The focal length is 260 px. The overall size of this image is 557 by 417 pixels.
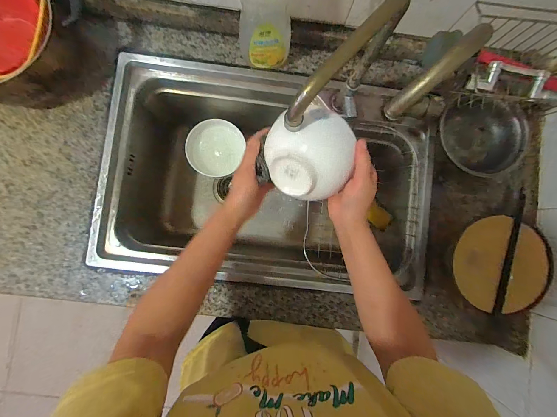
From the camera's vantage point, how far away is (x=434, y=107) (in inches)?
20.19

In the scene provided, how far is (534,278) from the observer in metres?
0.460

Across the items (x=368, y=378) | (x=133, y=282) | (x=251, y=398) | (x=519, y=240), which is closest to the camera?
(x=251, y=398)

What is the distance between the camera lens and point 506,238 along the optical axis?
46.7 centimetres

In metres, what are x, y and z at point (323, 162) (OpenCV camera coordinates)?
(0.061, -0.063, 0.360)

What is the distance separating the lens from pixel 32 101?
504 mm

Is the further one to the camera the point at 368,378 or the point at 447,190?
the point at 447,190

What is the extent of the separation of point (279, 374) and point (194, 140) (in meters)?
0.585

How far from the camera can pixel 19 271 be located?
0.533m

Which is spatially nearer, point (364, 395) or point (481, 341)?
point (364, 395)

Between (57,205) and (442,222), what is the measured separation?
2.652 feet

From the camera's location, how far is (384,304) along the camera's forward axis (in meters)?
0.354

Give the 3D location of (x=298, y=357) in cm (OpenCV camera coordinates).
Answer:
(2.6, 20.1, 35.4)

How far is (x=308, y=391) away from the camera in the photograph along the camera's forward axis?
0.303 meters

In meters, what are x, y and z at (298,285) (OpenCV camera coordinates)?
(0.042, 0.160, 0.545)

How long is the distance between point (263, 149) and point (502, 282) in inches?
18.49

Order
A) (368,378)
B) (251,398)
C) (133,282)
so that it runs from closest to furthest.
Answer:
(251,398) → (368,378) → (133,282)

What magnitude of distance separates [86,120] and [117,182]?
0.466 feet

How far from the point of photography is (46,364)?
1444mm

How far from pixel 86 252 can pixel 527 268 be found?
82.8 centimetres

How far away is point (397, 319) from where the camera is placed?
0.346 m

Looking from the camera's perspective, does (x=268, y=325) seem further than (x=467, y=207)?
No

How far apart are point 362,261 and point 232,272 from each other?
0.921 ft
